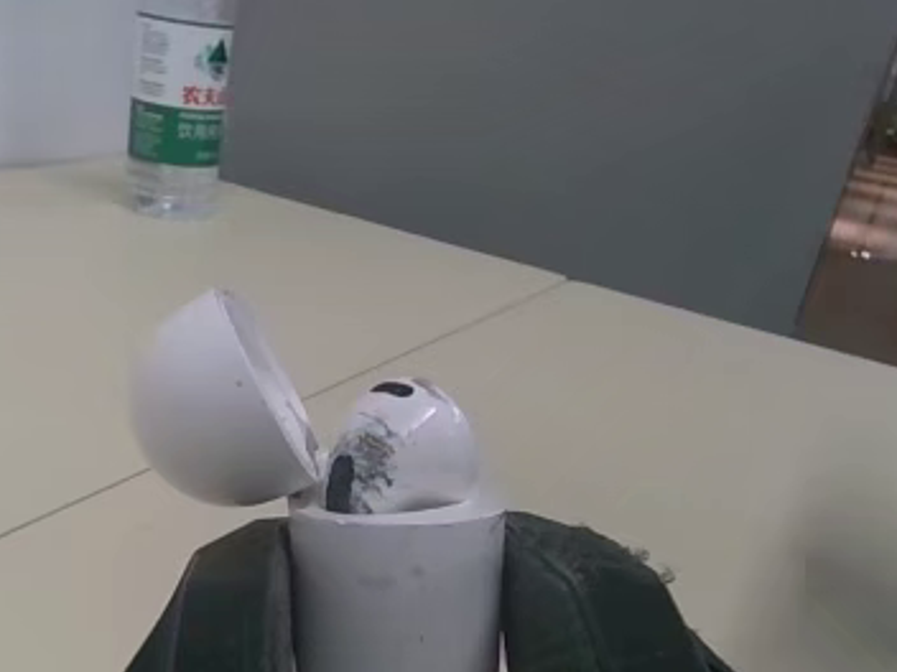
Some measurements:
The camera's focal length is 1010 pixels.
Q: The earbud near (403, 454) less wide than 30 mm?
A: Yes.
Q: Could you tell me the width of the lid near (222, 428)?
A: Approx. 14 mm.
